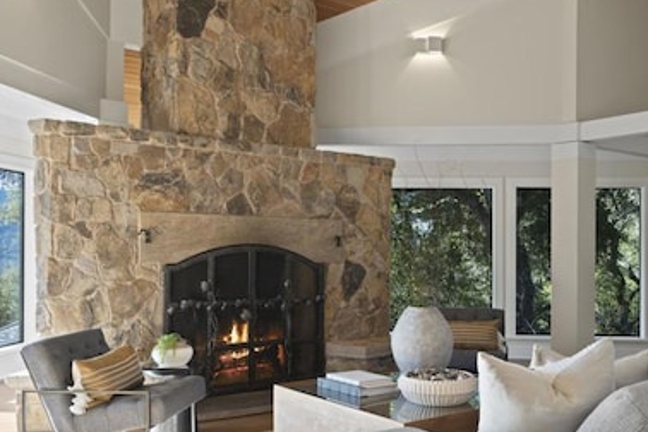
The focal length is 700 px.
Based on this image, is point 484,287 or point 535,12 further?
point 484,287

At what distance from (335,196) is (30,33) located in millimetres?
2733

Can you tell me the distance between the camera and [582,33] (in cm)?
661

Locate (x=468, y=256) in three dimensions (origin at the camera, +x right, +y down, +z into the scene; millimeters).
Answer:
(1769, 491, 8367)

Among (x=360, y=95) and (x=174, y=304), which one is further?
(x=360, y=95)

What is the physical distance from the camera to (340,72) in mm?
7315

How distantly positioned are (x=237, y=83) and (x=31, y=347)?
3.01m

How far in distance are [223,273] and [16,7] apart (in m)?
2.36

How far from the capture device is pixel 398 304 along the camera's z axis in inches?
333

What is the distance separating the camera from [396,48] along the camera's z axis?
23.7 ft

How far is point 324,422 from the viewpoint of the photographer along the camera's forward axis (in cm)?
372

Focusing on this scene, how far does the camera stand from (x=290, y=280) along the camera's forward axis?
6.13 meters

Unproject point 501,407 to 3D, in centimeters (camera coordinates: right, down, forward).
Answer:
(55, 59, 207)

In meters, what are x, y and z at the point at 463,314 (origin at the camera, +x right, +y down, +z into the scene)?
(1.22, 0.86, 5.95)

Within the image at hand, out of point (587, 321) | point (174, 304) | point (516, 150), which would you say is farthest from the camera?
point (516, 150)

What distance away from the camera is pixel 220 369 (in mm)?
5610

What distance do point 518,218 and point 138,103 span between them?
15.7 feet

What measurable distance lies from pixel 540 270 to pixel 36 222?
218 inches

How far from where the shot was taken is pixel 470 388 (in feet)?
11.5

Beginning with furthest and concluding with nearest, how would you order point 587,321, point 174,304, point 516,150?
point 516,150
point 587,321
point 174,304

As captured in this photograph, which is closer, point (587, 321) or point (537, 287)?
point (587, 321)

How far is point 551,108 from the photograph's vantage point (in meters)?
6.79

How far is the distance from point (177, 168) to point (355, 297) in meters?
2.04
